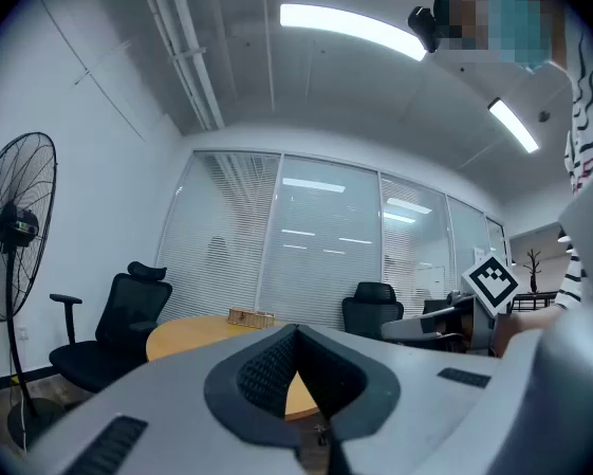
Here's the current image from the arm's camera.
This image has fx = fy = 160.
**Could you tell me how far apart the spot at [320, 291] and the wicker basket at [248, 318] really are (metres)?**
0.66

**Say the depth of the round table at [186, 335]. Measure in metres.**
0.61

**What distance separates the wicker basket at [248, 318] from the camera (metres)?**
0.97

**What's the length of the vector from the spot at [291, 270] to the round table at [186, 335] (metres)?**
0.94

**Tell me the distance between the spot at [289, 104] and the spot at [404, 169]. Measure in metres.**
1.81

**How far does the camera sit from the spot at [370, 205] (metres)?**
1.61

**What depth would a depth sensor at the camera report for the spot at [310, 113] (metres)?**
1.90

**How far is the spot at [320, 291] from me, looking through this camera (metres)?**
1.35

